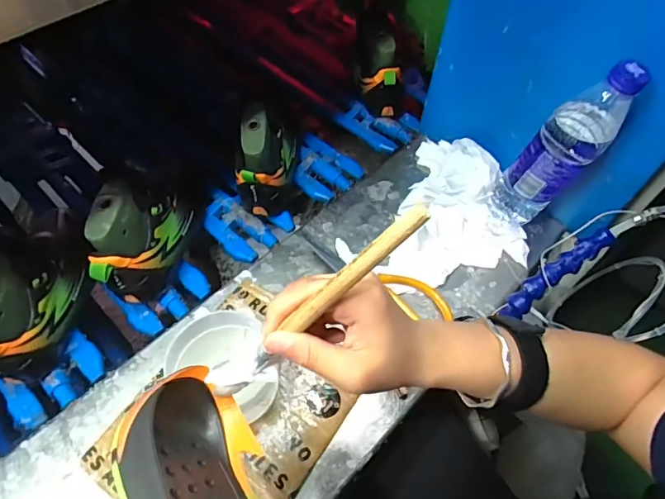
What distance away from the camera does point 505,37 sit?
0.519 meters

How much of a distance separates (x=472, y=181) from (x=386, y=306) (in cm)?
39.8

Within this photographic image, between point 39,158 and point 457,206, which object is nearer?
point 457,206

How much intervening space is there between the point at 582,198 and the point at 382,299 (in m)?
0.445

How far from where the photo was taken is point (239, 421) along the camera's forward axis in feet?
1.025

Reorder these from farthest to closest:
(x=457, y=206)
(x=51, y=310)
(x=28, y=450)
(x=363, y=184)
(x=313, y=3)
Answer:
1. (x=313, y=3)
2. (x=363, y=184)
3. (x=457, y=206)
4. (x=51, y=310)
5. (x=28, y=450)

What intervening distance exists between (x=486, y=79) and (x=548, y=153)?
135 mm

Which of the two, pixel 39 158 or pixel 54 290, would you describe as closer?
pixel 54 290

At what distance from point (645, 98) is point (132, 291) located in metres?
0.563

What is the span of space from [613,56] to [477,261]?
253 mm

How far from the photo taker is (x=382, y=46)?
67.0 cm

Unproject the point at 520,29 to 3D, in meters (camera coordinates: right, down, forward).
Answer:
(0.203, -0.237, 0.504)

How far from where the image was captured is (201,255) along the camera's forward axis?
74.6cm

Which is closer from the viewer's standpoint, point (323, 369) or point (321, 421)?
point (323, 369)

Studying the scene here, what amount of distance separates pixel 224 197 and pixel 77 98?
0.354 metres

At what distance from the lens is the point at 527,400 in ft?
1.063

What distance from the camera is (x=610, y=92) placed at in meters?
0.435

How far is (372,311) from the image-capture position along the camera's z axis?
0.259m

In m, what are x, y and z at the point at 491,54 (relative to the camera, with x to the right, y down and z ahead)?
(0.185, -0.226, 0.543)

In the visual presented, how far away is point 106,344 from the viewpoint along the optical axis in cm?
80.0

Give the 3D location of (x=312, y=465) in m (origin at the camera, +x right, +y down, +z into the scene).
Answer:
(-0.018, 0.198, 0.430)

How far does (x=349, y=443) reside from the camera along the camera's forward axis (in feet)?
1.942

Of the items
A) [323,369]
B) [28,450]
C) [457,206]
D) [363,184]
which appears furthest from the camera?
[363,184]
